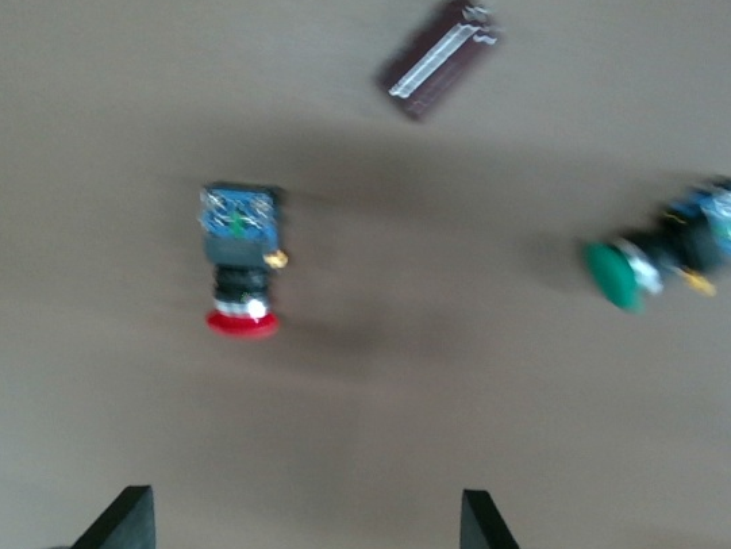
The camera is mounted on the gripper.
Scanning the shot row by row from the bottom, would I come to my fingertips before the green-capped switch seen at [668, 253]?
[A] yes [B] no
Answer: [A] yes
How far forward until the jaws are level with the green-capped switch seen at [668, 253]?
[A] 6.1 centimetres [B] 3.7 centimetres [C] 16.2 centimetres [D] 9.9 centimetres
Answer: [D] 9.9 centimetres
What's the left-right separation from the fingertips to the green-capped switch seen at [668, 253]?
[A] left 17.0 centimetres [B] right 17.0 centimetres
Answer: [B] right 17.0 centimetres
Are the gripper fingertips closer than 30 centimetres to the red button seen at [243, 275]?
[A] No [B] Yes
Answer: [B] Yes
